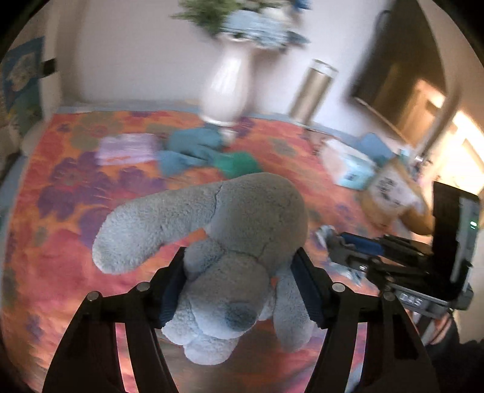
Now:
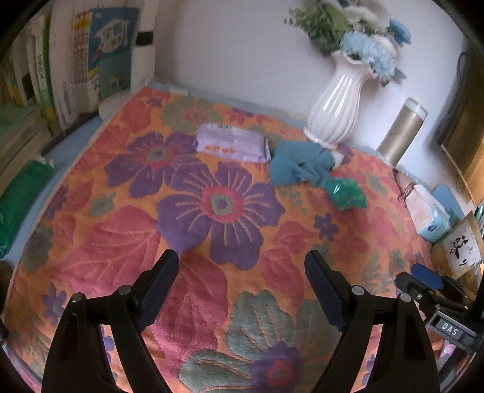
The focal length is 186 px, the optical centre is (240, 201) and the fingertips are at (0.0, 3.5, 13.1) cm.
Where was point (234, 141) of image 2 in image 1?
[127, 147]
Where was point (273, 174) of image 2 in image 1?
[164, 167]
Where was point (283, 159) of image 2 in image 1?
[169, 152]
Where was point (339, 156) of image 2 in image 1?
[231, 133]
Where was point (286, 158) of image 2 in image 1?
[171, 151]
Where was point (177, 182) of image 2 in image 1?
[88, 198]
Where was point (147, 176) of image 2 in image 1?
[66, 199]
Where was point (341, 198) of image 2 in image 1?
[235, 172]
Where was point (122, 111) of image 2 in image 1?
[39, 146]
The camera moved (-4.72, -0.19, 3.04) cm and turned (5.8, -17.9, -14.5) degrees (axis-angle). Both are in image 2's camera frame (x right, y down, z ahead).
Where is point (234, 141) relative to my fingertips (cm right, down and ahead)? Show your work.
In image 1: (127, 147)
Lens distortion: too large to triangulate
Depth ≈ 20.2 cm
Right of the camera ≈ -0.7 cm
Down from the camera ≈ -6.8 cm
From the fingertips = (right, down, depth) - fingertips = (-0.7, -6.8, 20.2) - (0.0, 3.5, 13.1) = (-0.7, -10.3, 7.1) cm
Between the fingers? no
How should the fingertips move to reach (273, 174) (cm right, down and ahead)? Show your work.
In image 1: (164, 167)
Lens distortion: too large to triangulate
Depth ≈ 19.2 cm
Right of the camera = (x - centre x) × depth / focal length = (273 - 240) × 19.2 / 186 = 3.4 cm
Down from the camera = (y - centre y) × depth / focal length = (174 - 201) × 19.2 / 186 = -2.8 cm
From the fingertips = (right, down, depth) - fingertips = (3.4, -2.8, 19.2) - (0.0, 3.5, 13.1) = (3.4, -6.3, 6.1) cm
Between the fingers? no
